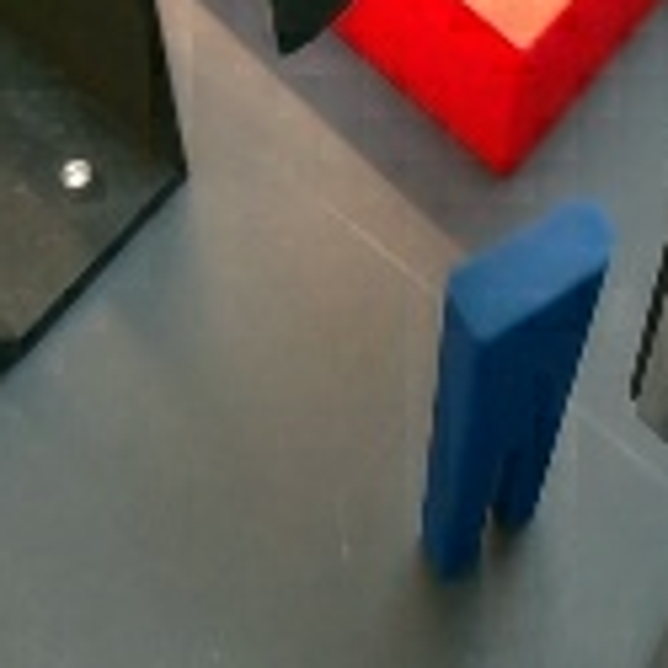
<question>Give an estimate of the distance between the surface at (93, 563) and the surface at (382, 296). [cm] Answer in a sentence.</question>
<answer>A straight line from the surface at (93, 563) to the surface at (382, 296) would be 11.5 centimetres long.</answer>
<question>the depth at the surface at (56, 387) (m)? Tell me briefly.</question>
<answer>The surface at (56, 387) is at a depth of 0.287 metres.</answer>
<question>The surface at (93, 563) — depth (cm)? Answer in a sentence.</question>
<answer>From where the picture was taken, the surface at (93, 563) is about 26.0 centimetres away.</answer>
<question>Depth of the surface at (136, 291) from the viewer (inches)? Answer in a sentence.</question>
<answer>The distance between the lens and the surface at (136, 291) is 11.9 inches.</answer>
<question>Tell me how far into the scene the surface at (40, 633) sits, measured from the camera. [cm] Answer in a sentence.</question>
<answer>The z-distance from the camera to the surface at (40, 633) is 25.2 centimetres.</answer>
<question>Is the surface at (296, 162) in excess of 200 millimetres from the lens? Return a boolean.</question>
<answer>True</answer>
